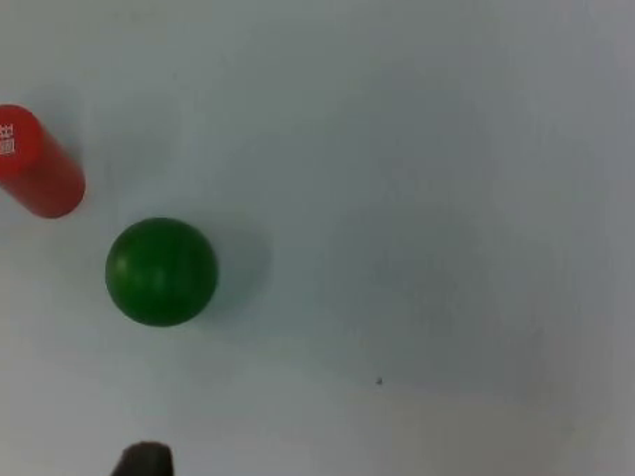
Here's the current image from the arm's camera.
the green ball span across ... 4.4 cm
